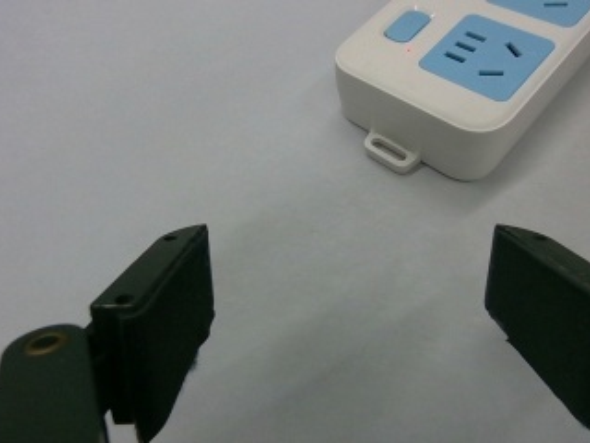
Measured from the camera, the spot at pixel (489, 196) is 14 cm away.
From the viewpoint of this photo, the spot at pixel (467, 329) is 12 cm away.
The range from the camera to the spot at pixel (589, 251) is 12 cm.
The distance between the lens and the spot at pixel (343, 288) is 13 cm.
